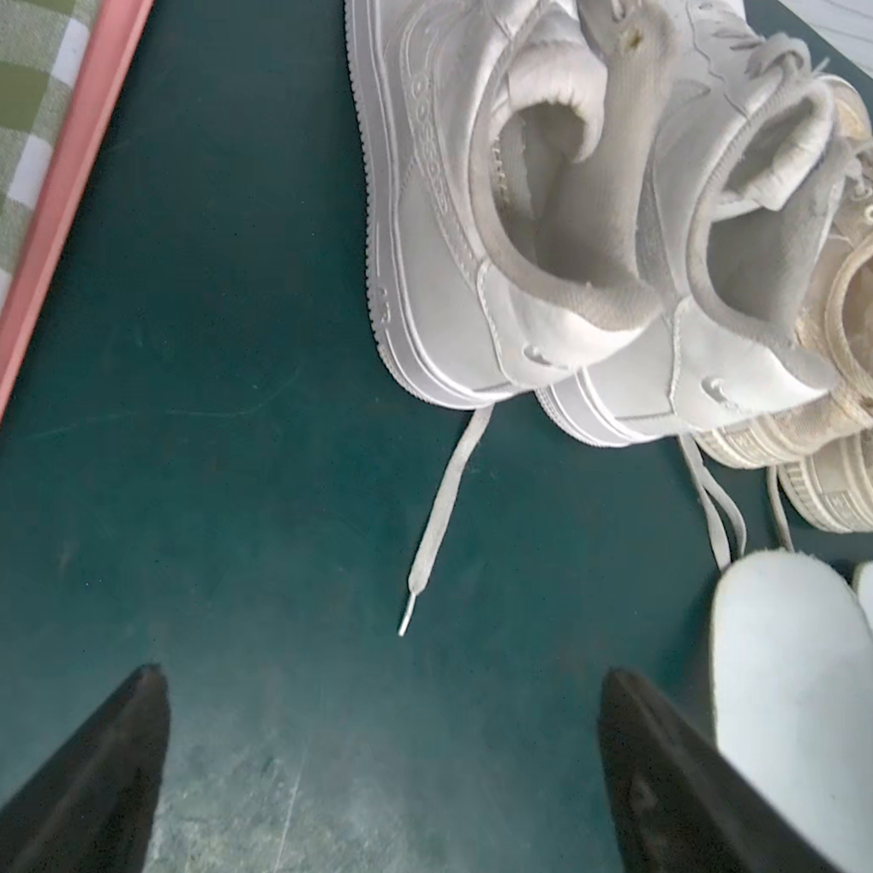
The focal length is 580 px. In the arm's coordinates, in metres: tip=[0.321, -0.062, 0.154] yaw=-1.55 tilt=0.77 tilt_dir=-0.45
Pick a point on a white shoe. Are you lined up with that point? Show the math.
White shoe: at (678, 383)
Spot straight below the gripper: (244, 596)
Gap right in the image ≈ 0.147 m
Gap up in the image ≈ 0.074 m
Image right, in the arm's axes = (cos(yaw), sin(yaw)) = (cos(-1.55), sin(-1.55)) = (0.021, -1.000)
Image up, in the arm's axes = (-sin(yaw), cos(yaw)) = (1.000, 0.021)
Move = gap right * image right + gap up * image up = 0.147 * (0.021, -1.000) + 0.074 * (1.000, 0.021) = (0.077, -0.145) m
New position = tip + move = (0.321, -0.062) + (0.077, -0.145) = (0.398, -0.207) m
Distance to move = sqrt(0.077^2 + (-0.145)^2) = 0.164 m
Lined up (within 0.02 m)? 0.164 >= 0.02, so no
